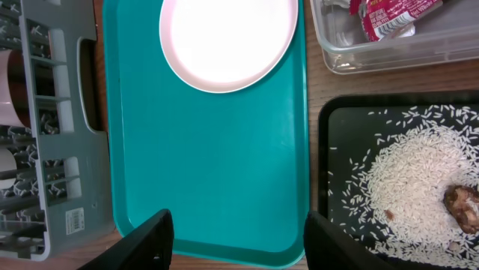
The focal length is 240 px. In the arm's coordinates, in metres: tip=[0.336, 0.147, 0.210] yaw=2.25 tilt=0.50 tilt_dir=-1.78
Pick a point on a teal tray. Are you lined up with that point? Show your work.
Teal tray: at (209, 165)
Where the gripper would land: (294, 154)
Error right in the image ≈ -0.116 m
Error up in the image ≈ -0.021 m
Image right, in the arm's axes = (cos(yaw), sin(yaw)) = (cos(2.25), sin(2.25)) = (-0.628, 0.778)
Image up, in the arm's axes = (-sin(yaw), cos(yaw)) = (-0.778, -0.628)
Move = error right × image right + error up × image up = -0.116 × (-0.628, 0.778) + (-0.021) × (-0.778, -0.628) = (0.089, -0.077) m
Goal = tip + move = (0.336, 0.147) + (0.089, -0.077) = (0.425, 0.070) m
Length of the move = √(0.089² + (-0.077)²) = 0.118 m
Lined up (within 0.02 m)? 0.118 ≥ 0.02, so no
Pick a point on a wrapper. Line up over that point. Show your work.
Wrapper: at (389, 17)
Where the gripper would land: (294, 154)
Error right in the image ≈ 0.086 m
Error up in the image ≈ 0.134 m
Image right, in the arm's axes = (cos(yaw), sin(yaw)) = (cos(2.25), sin(2.25)) = (-0.628, 0.778)
Image up, in the arm's axes = (-sin(yaw), cos(yaw)) = (-0.778, -0.628)
Move = error right × image right + error up × image up = 0.086 × (-0.628, 0.778) + 0.134 × (-0.778, -0.628) = (-0.158, -0.017) m
Goal = tip + move = (0.336, 0.147) + (-0.158, -0.017) = (0.178, 0.130) m
Length of the move = √((-0.158)² + (-0.017)²) = 0.159 m
Lined up before moving (within 0.02 m)? 0.159 ≥ 0.02, so no
